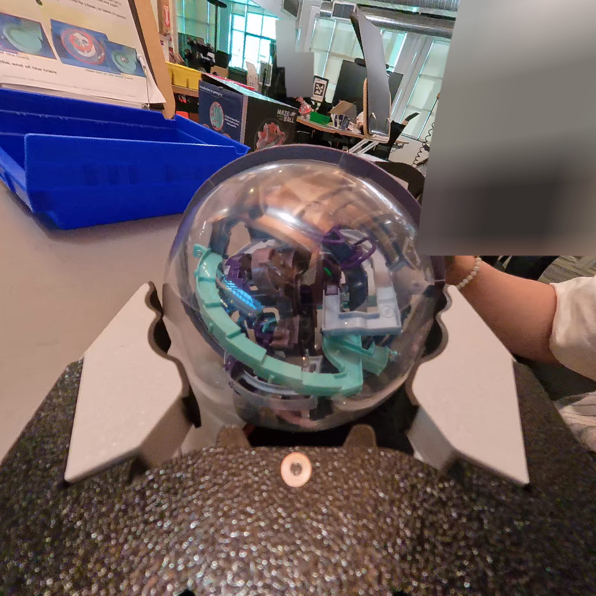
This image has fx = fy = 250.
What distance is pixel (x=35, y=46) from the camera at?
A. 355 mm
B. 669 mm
A.
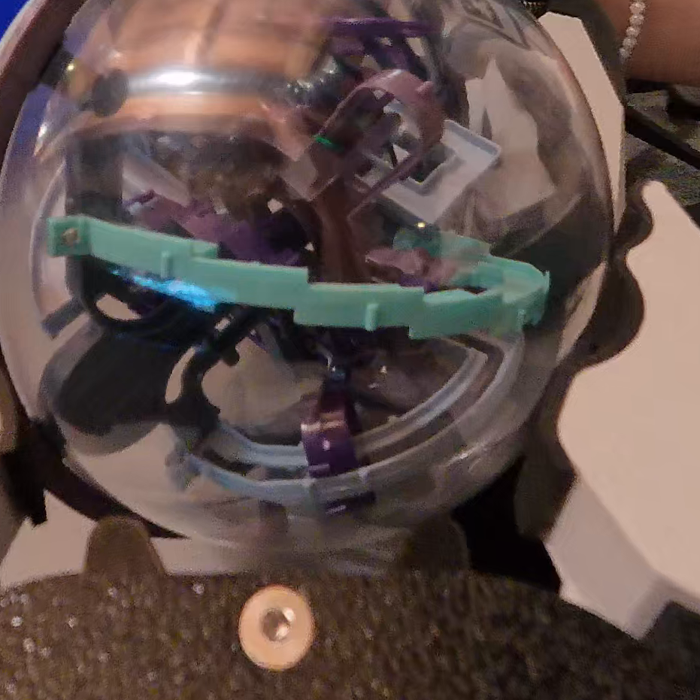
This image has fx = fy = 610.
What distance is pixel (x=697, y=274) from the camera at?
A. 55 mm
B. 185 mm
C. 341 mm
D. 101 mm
D.
